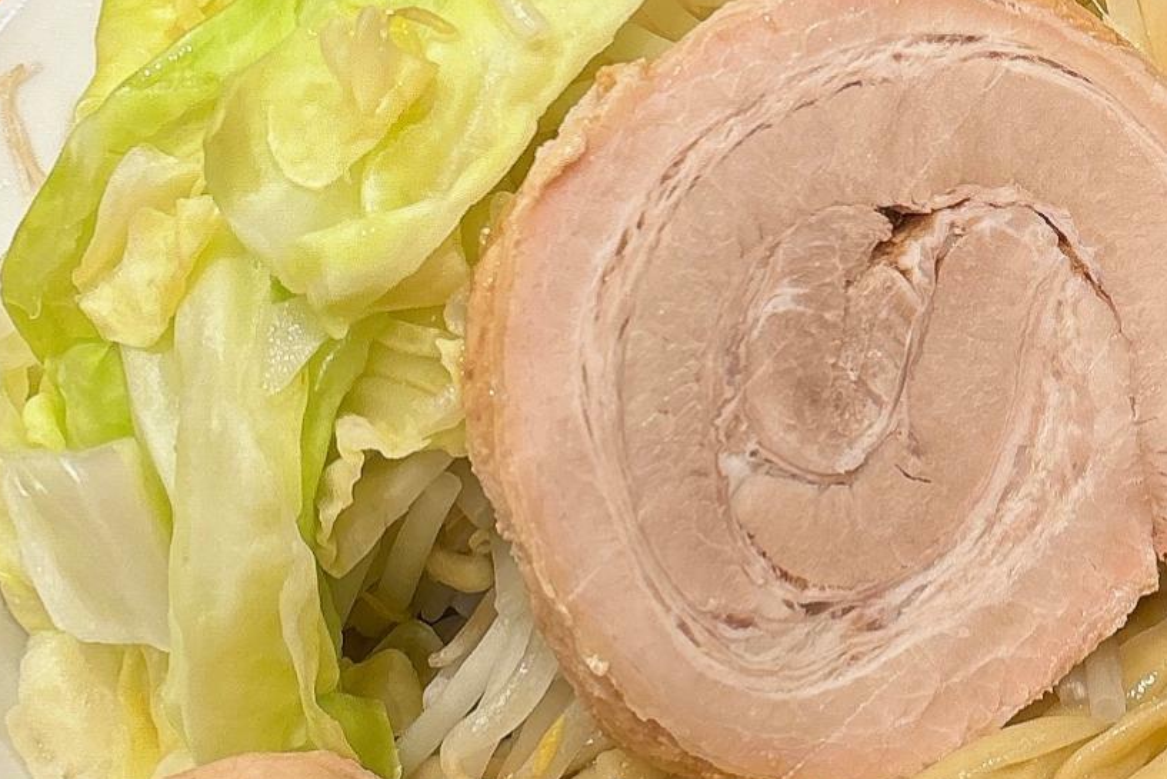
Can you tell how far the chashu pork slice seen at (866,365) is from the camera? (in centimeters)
43.0 cm.

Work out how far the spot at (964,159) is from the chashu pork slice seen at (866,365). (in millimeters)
27 mm.

